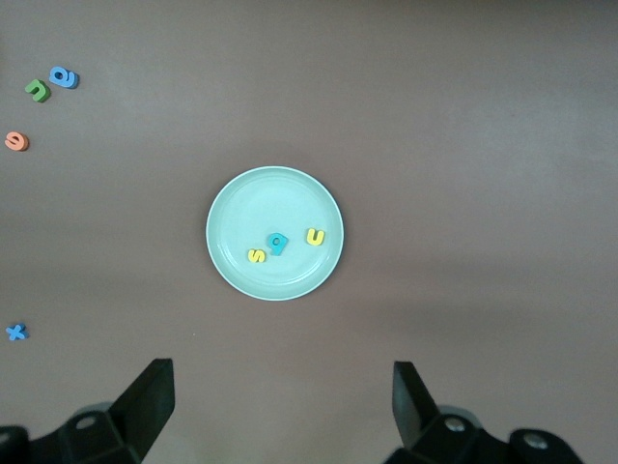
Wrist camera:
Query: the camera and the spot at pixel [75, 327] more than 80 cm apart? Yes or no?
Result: no
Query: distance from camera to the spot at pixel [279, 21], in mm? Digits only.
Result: 512
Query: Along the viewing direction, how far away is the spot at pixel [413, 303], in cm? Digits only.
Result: 58.5
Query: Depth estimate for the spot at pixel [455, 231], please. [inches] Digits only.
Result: 22.3
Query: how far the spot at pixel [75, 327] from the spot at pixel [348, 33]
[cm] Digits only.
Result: 60.9
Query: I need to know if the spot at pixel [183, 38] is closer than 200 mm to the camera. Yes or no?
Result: no
